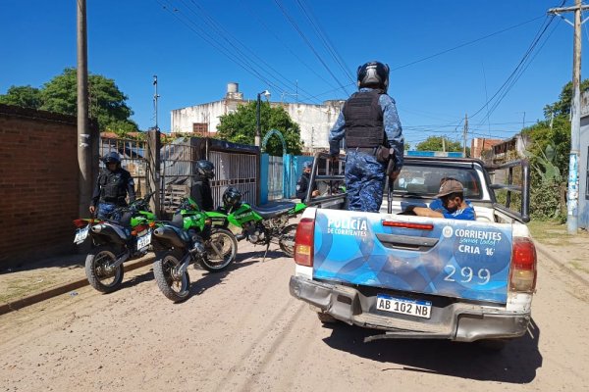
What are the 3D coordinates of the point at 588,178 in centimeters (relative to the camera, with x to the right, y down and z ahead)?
(781, -46, 1166)

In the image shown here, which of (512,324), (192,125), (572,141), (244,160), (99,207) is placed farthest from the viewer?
(192,125)

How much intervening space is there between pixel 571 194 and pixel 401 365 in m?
10.1

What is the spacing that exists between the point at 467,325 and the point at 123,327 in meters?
3.25

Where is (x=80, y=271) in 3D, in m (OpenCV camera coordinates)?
(-3.06, 1.09, 6.26)

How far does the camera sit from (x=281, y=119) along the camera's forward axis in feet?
103

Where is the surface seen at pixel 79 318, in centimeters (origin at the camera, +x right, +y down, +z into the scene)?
(-230, 131, 469)

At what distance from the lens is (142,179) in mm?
9430

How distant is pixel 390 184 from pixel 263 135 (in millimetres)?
27171

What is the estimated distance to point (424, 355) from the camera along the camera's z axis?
395 cm

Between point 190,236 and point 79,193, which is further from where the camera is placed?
point 79,193

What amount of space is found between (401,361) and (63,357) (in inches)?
114

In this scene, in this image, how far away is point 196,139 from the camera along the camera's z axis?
11117mm

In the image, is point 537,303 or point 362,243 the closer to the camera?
point 362,243

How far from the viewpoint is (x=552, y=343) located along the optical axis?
429 centimetres

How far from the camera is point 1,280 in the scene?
223 inches

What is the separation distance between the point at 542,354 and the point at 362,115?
2.79 m

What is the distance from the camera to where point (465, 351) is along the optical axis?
4.03 metres

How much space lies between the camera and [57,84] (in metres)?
41.8

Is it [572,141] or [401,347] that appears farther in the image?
[572,141]

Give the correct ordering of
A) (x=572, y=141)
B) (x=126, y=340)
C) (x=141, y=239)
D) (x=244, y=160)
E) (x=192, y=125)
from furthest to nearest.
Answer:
1. (x=192, y=125)
2. (x=244, y=160)
3. (x=572, y=141)
4. (x=141, y=239)
5. (x=126, y=340)

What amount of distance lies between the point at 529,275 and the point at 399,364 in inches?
52.7

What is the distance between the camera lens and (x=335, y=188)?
759 centimetres
